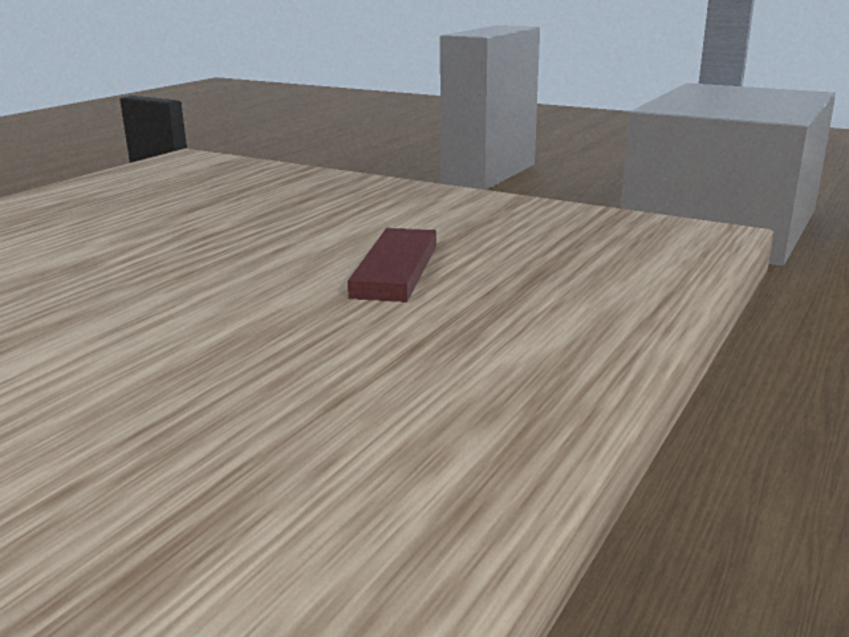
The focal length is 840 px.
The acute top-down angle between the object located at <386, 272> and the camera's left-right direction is 80°.
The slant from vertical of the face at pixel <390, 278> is 88°.
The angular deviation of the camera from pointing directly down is 66°.
